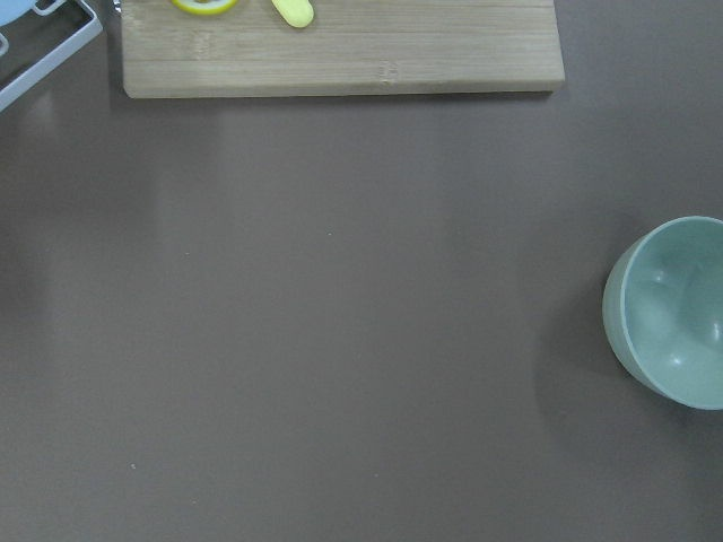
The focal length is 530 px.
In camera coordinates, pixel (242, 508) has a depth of thirty-five centimetres.
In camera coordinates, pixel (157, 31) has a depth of thirty-seven centimetres.
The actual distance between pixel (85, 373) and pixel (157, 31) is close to twenty-four centimetres.
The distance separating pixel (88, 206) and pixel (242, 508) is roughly twenty-three centimetres.
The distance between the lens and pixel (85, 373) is thirty-five centimetres.
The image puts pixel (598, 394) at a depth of forty centimetres.
